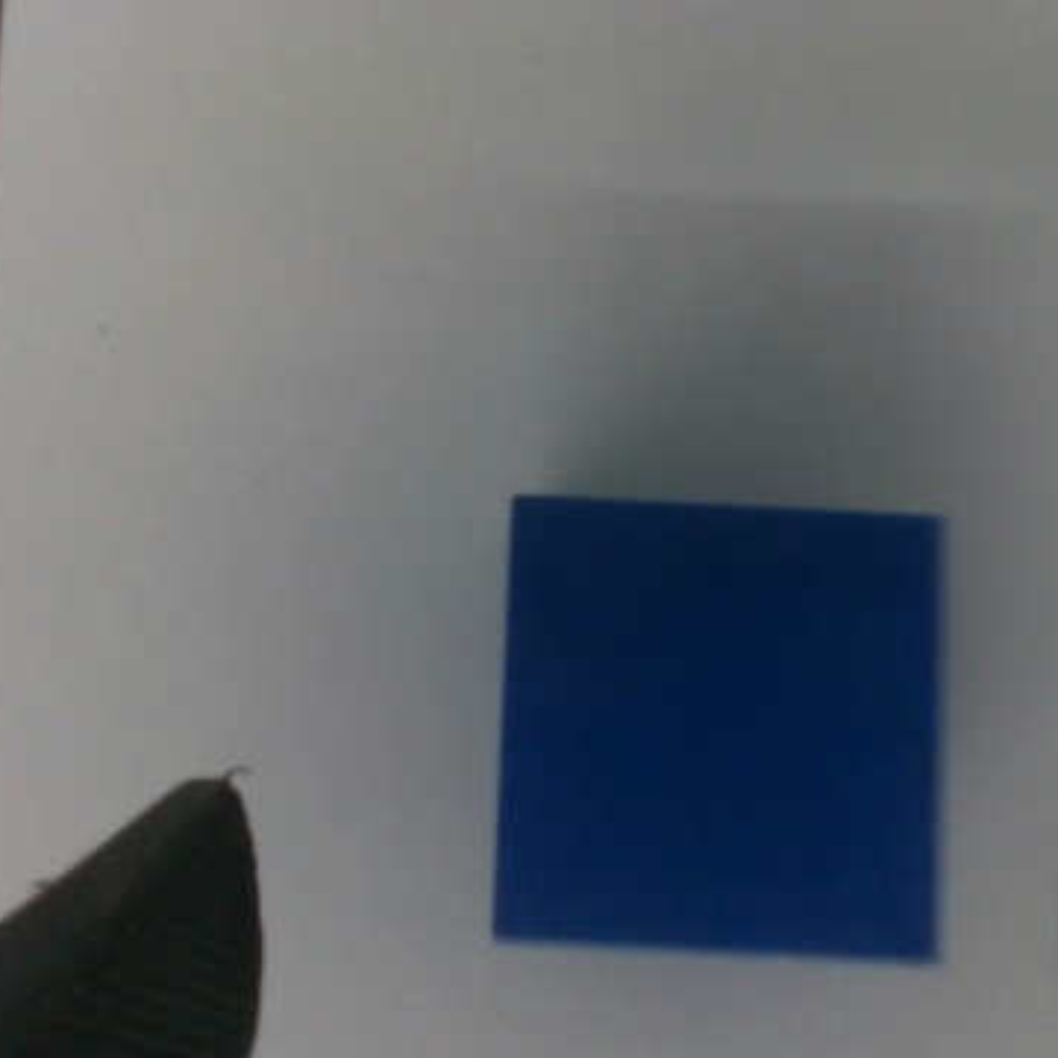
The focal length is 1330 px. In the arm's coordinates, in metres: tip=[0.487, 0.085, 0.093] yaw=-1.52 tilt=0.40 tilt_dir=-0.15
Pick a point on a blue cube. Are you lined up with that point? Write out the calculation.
Blue cube: at (721, 656)
Where the gripper would land: (622, 799)
Gap right in the image: about 0.013 m
Gap up in the image: about 0.016 m
Image right, in the arm's axes = (cos(yaw), sin(yaw)) = (cos(-1.52), sin(-1.52)) = (0.051, -0.999)
Image up, in the arm's axes = (-sin(yaw), cos(yaw)) = (0.999, 0.051)
Move = gap right * image right + gap up * image up = 0.013 * (0.051, -0.999) + 0.016 * (0.999, 0.051) = (0.017, -0.012) m
Goal = tip + move = (0.487, 0.085) + (0.017, -0.012) = (0.504, 0.073) m
Distance to move = sqrt(0.017^2 + (-0.012)^2) = 0.021 m
Lined up (within 0.02 m)? 0.021 >= 0.02, so no
